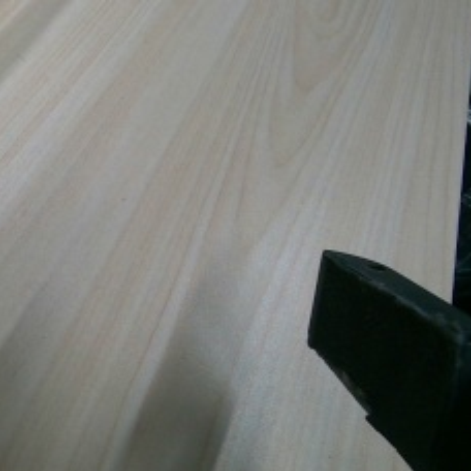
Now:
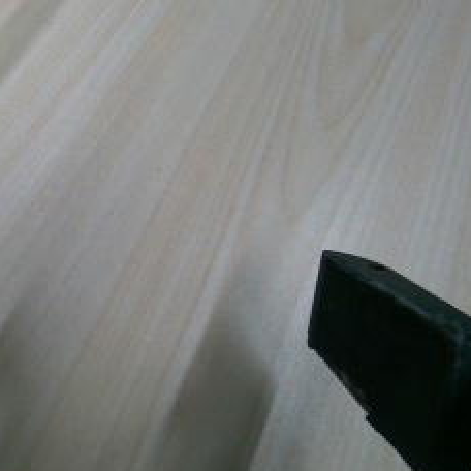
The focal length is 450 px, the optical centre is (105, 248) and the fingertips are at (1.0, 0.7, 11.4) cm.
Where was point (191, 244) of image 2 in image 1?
[152, 271]
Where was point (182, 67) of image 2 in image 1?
[147, 106]
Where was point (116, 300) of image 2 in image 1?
[81, 322]
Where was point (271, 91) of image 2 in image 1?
[228, 131]
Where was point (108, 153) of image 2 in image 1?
[76, 183]
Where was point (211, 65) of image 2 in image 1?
[174, 104]
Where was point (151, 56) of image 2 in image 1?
[118, 94]
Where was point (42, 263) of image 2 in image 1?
[10, 286]
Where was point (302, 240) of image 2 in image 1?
[255, 268]
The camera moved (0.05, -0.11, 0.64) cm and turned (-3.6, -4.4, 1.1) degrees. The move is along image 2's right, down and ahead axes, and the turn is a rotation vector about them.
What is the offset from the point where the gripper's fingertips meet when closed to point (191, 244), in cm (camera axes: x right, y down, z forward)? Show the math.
Match in image 1: (152, 271)
Lens distortion: small
Without the rotation = (152, 271) rotated by (3.6, 4.4, -1.1) degrees = (187, 242)
Disparity in x = 187 - 191 = -4 px, too small to triangulate
Depth by eye ≈ 12.9 cm
Right of the camera = (x - centre x) · depth / focal length = (191 - 105) · 12.9 / 450 = 2.5 cm
Down from the camera = (y - centre y) · depth / focal length = (244 - 248) · 12.9 / 450 = -0.1 cm
Offset = (right, down, depth) - fingertips = (2.5, -0.1, 12.9) - (1.0, 0.7, 11.4) = (1.5, -0.8, 1.5) cm
Between the fingers? no
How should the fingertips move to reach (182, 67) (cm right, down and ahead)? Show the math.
Match in image 1: (147, 106)
Lens distortion: small
Without the rotation = (147, 106) rotated by (3.6, 4.4, -1.1) degrees = (180, 71)
Disparity in y = 71 - 67 = 4 px, too small to triangulate
Depth by eye ≈ 15.4 cm
Right of the camera = (x - centre x) · depth / focal length = (182 - 105) · 15.4 / 450 = 2.6 cm
Down from the camera = (y - centre y) · depth / focal length = (67 - 248) · 15.4 / 450 = -6.2 cm
Offset = (right, down, depth) - fingertips = (2.6, -6.2, 15.4) - (1.0, 0.7, 11.4) = (1.6, -6.9, 4.0) cm
Between the fingers? no
